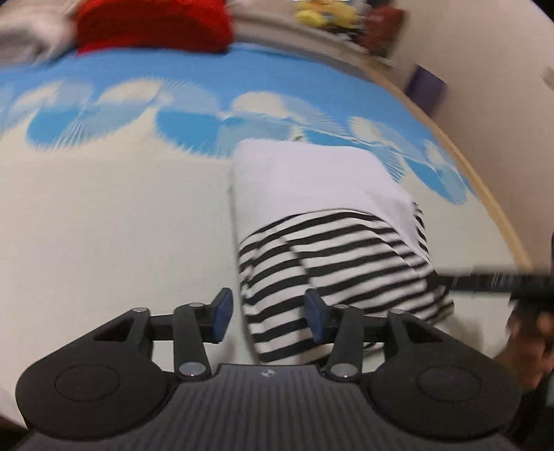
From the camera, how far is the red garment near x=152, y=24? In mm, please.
I'd estimate 563 millimetres.
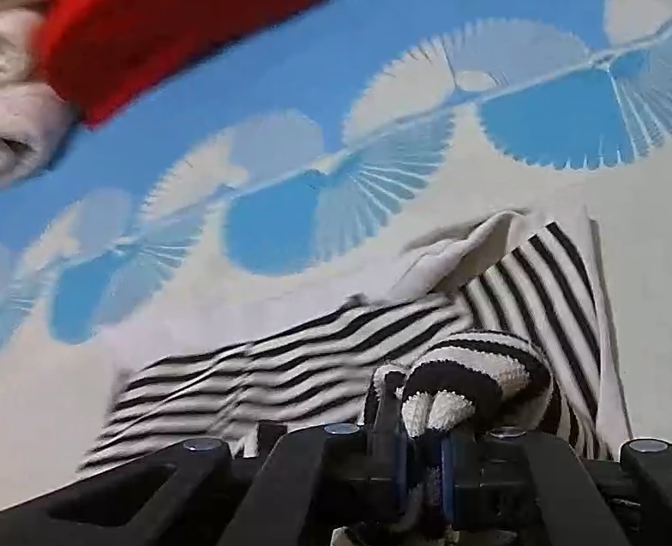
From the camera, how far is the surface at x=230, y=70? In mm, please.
I'd estimate 1017 millimetres.
